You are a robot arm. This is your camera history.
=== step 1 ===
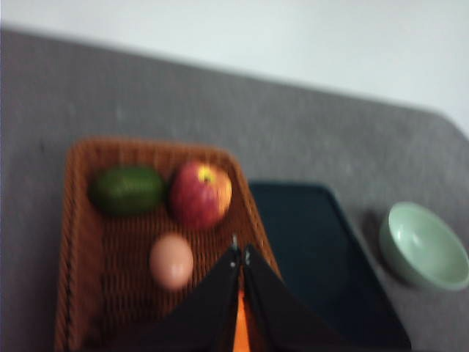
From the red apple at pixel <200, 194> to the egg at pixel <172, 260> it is 75 mm.
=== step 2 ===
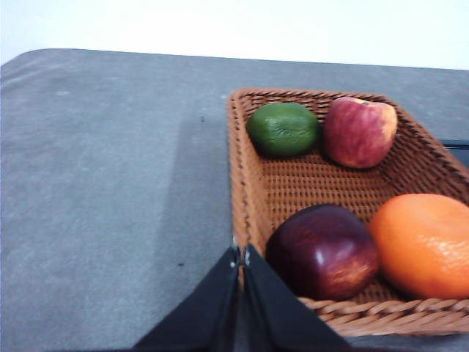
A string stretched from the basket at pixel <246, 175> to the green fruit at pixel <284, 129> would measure 110 mm.
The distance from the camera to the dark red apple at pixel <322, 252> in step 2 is 190 mm.
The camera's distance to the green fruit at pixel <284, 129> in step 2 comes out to 336 mm.
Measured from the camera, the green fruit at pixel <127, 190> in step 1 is 344 mm away.
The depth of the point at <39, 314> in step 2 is 214 mm.
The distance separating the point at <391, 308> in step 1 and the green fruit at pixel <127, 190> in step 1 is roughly 370 mm.
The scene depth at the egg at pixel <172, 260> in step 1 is 320 mm.
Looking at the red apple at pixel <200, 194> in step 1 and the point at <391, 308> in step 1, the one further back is the point at <391, 308> in step 1.
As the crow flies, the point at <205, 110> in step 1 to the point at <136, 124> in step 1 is 143 mm.
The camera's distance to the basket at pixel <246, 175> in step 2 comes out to 244 mm.
